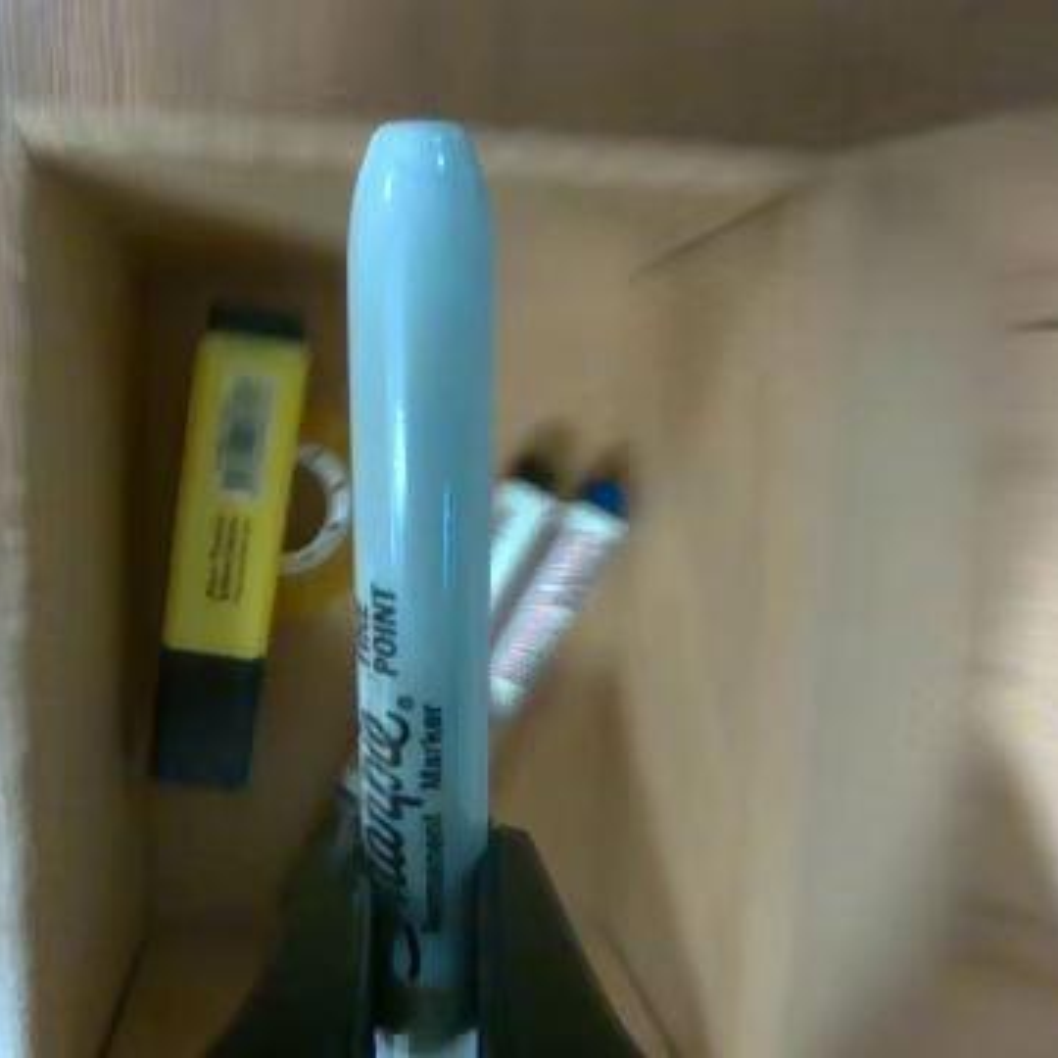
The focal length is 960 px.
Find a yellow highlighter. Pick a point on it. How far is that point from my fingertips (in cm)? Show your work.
Where the fingertips would meet: at (430, 876), depth ~ 9.5 cm
Yellow highlighter: at (254, 357), depth ~ 22.0 cm
Forward = object depth - fingertip depth = 22.0 - 9.5 = 12.5 cm
Right of the fingertips ~ -4.1 cm
Down from the fingertips ~ -7.4 cm
Total distance = sqrt(forward**2 + right**2 + down**2) = sqrt(12.5**2 + (-4.1)**2 + (-7.4)**2) = 15.1 cm
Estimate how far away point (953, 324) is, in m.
0.227
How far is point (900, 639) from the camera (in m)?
0.220
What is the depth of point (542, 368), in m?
0.260
